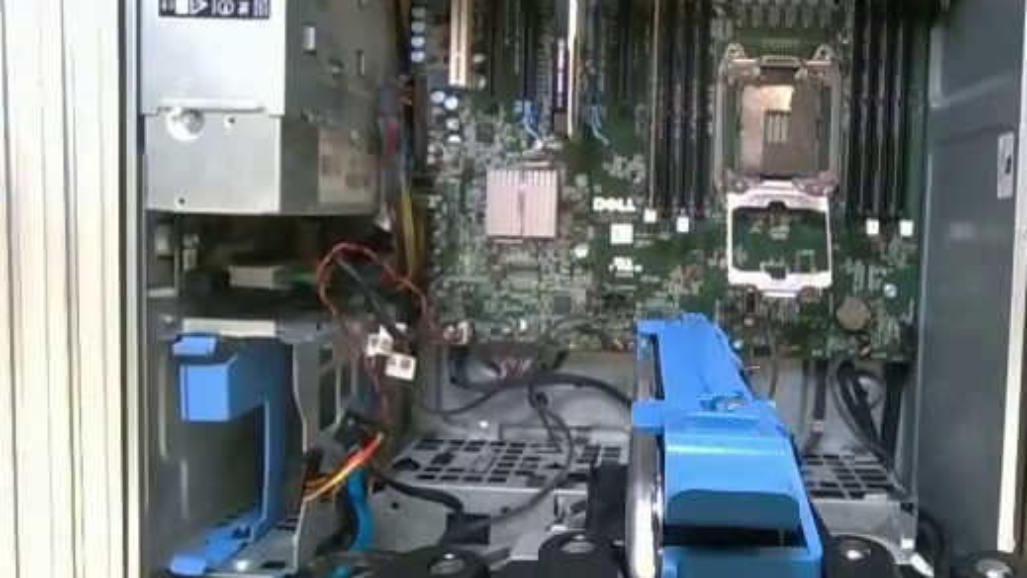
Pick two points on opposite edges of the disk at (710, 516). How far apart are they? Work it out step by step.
Real size ≈ 2.7 cm
Edge pixels: (626, 527), (812, 504)
Size in pixels = √((812 - 626)² + (527 - 504)²) = 187 px
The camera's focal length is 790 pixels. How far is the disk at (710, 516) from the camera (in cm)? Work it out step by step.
Distance from the camera = focal length · real size / size in pixels = 790 · 2.7 / 187 = 11.4 cm
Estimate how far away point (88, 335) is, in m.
0.532
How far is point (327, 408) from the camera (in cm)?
40.2
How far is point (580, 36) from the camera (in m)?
0.421
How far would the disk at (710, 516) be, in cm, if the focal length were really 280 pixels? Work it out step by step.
Distance from the camera = focal length · real size / size in pixels = 280 · 2.7 / 187 = 4.0 cm
